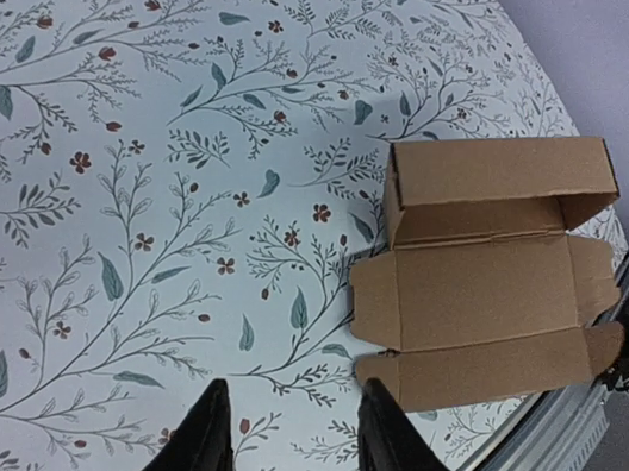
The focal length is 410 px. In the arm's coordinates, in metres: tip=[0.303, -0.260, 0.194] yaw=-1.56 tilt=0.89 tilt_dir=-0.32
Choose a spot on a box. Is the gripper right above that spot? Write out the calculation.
Box: pixel (483, 296)
Going straight down, the gripper lands at: (190, 363)
Gap right in the image ≈ 0.229 m
Gap up in the image ≈ 0.050 m
Image right, in the arm's axes = (cos(yaw), sin(yaw)) = (cos(-1.56), sin(-1.56)) = (0.011, -1.000)
Image up, in the arm's axes = (-sin(yaw), cos(yaw)) = (1.000, 0.011)
Move = gap right × image right + gap up × image up = 0.229 × (0.011, -1.000) + 0.050 × (1.000, 0.011) = (0.053, -0.228) m
Goal = tip + move = (0.303, -0.260) + (0.053, -0.228) = (0.356, -0.488) m
Distance to move = √(0.053² + (-0.228)²) = 0.234 m
Lined up (within 0.02 m)? 0.234 ≥ 0.02, so no
